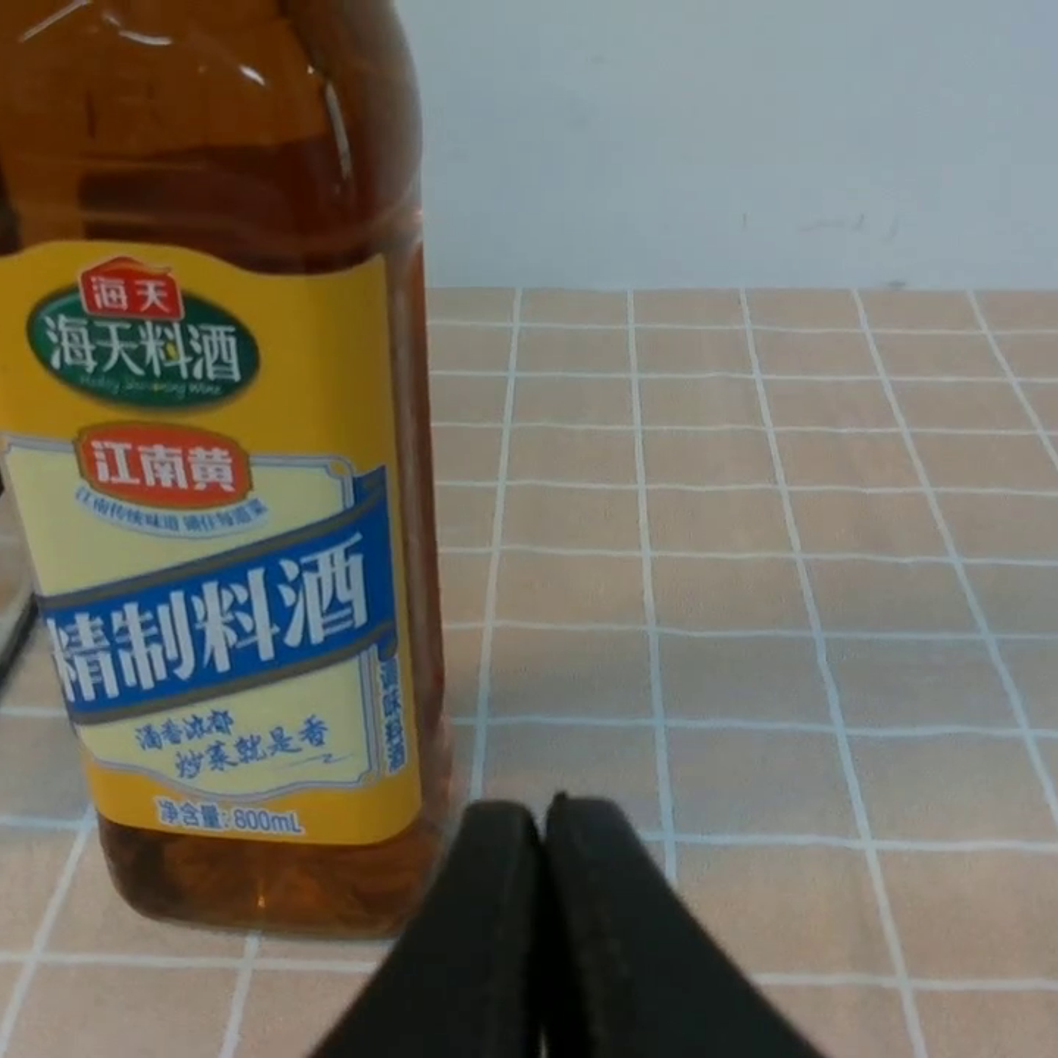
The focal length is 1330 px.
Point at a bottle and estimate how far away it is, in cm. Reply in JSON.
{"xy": [191, 485], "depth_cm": 23.2}
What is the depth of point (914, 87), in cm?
53.8
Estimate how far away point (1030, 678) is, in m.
0.380
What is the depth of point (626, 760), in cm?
35.4
